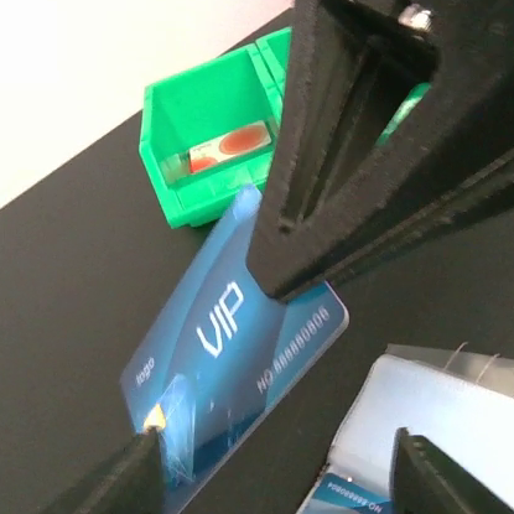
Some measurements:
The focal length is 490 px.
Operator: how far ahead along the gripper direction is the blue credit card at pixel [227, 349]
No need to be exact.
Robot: Close to 3 cm.
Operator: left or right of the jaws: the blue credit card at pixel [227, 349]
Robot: I'd say left.
